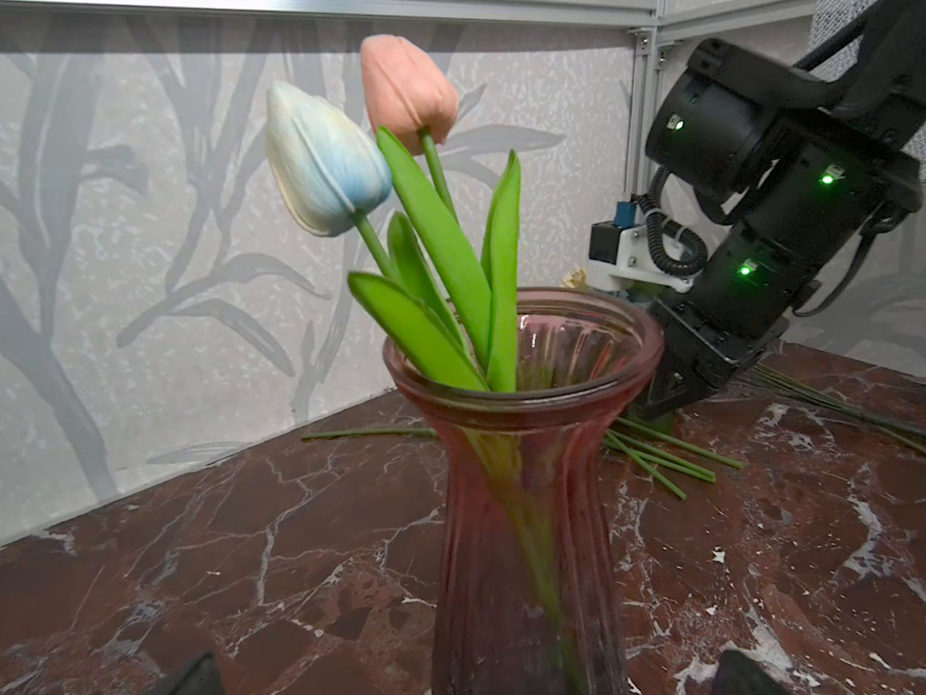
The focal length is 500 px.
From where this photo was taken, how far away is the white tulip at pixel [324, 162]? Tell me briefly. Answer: About 5.9 in.
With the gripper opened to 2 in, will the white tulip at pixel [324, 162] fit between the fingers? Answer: yep
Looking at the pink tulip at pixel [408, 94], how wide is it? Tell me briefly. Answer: It measures about 1.6 in.
